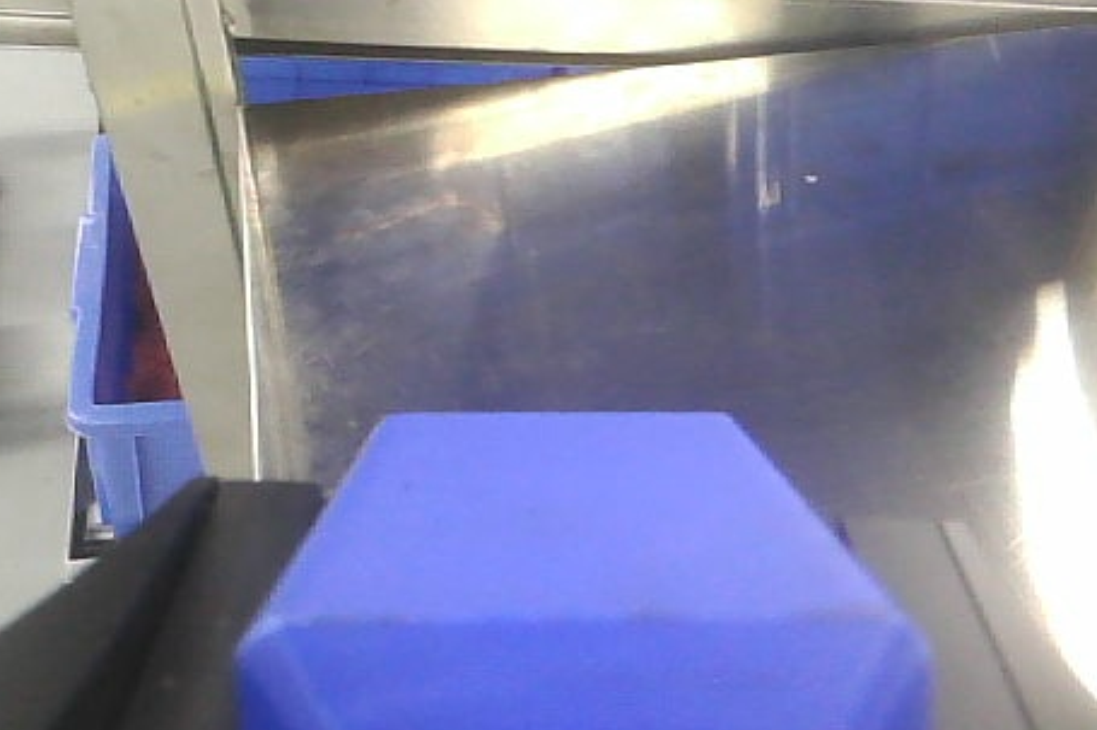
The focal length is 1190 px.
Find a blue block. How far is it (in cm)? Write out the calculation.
Pixel: (570, 661)
Edges: (242, 687), (927, 687)
Size in the image = 927 − 242 = 685 px
Physical size ≈ 4.2 cm
Distance from the camera = focal length × physical size / size in the image = 1190 × 4.2 / 685 = 7.3 cm
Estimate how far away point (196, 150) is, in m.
0.580
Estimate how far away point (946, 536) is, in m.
0.109
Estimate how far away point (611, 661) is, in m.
0.073
